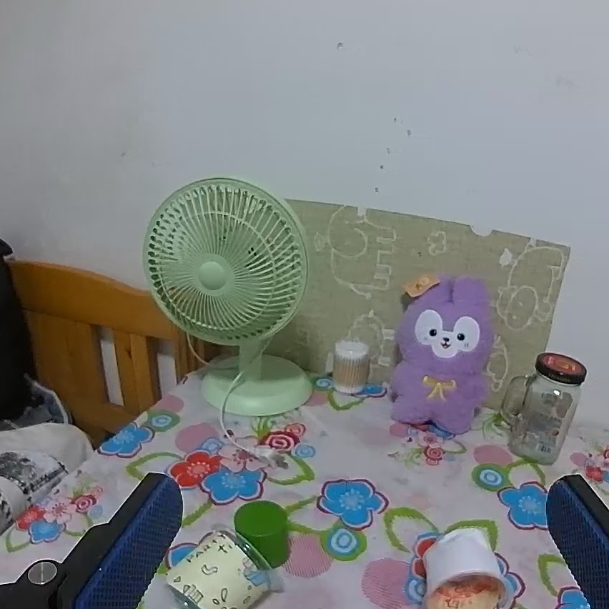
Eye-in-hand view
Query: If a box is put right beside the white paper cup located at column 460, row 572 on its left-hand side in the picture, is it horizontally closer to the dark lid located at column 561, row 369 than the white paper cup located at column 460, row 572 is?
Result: no
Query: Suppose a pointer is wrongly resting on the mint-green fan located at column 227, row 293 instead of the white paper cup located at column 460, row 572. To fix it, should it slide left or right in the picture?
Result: right
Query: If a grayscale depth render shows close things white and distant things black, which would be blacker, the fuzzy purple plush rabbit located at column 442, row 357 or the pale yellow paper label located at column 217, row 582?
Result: the fuzzy purple plush rabbit
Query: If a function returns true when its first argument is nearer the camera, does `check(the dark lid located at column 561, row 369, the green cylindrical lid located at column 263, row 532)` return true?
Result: no
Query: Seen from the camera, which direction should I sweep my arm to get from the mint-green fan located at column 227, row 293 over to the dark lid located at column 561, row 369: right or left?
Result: right
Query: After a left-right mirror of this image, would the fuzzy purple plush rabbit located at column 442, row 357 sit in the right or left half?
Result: left
